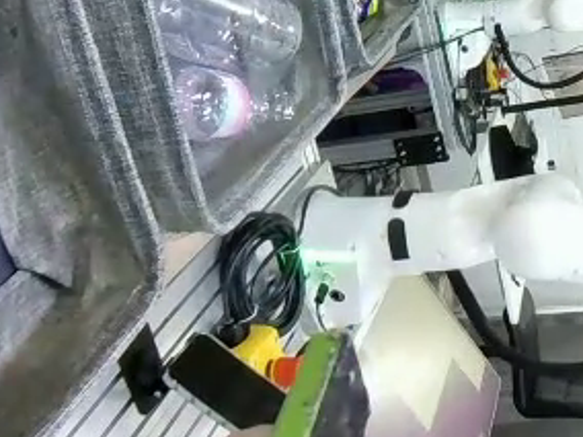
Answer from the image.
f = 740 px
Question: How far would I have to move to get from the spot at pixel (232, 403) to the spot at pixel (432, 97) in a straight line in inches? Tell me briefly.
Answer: My estimate is 60.3 in.

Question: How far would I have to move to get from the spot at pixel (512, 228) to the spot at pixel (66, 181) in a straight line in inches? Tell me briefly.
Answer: My estimate is 24.5 in.

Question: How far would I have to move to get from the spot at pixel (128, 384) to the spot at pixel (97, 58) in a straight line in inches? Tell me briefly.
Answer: My estimate is 16.7 in.

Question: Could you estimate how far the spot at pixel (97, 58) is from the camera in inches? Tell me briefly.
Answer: Maybe 14.8 in.

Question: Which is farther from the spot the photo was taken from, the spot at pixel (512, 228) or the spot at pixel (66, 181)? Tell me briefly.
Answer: Farther: the spot at pixel (512, 228)

